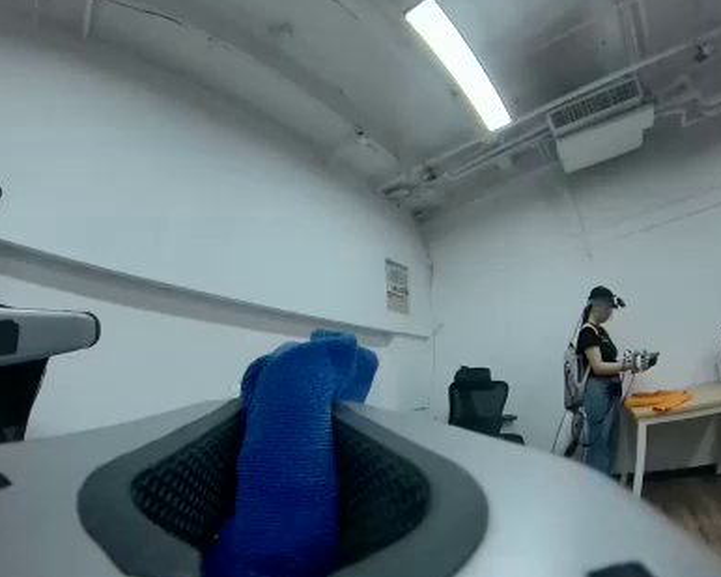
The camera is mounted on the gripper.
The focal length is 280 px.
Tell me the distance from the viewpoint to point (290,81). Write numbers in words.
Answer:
one hundred seventy centimetres
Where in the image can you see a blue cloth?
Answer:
(292,501)
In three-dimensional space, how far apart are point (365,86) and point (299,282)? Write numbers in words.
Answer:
one hundred seventy-five centimetres
